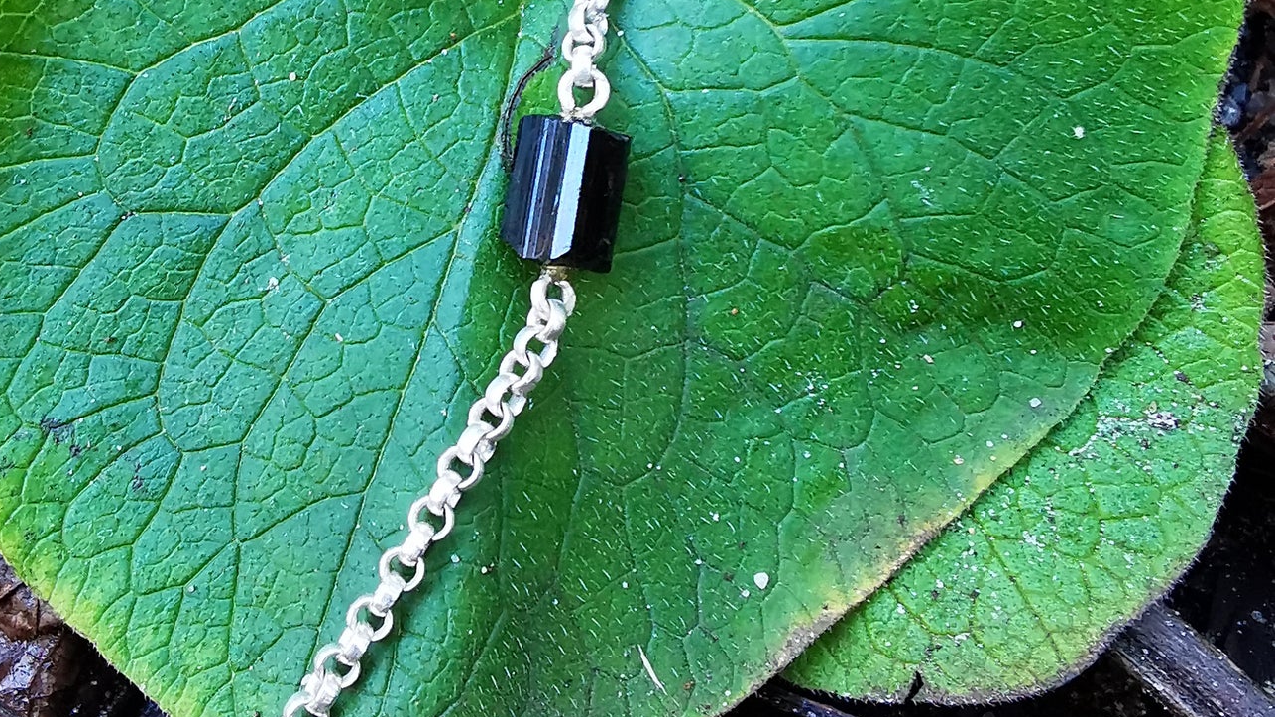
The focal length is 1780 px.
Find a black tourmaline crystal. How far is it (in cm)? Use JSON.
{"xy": [566, 193], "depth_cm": 14.4}
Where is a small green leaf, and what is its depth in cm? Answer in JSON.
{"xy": [1082, 496], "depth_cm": 16.1}
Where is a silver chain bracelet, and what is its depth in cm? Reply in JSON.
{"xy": [538, 231], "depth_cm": 14.5}
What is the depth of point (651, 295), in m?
0.156
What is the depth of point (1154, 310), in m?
0.164
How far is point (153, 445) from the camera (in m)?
0.149
